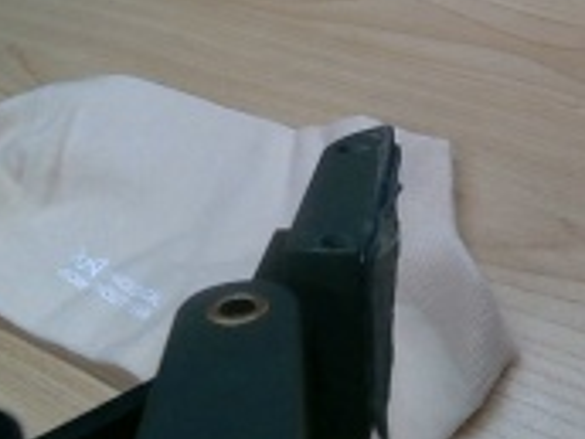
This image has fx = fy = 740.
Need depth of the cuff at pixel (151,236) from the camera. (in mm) ~209 mm.
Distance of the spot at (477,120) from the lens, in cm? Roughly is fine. ~20 cm.
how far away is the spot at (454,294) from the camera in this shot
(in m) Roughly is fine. ~0.17 m.
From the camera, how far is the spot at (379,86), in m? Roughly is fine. ~0.22 m.
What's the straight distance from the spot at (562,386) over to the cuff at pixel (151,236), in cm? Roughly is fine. ~11 cm.
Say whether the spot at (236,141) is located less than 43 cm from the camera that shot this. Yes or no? Yes.
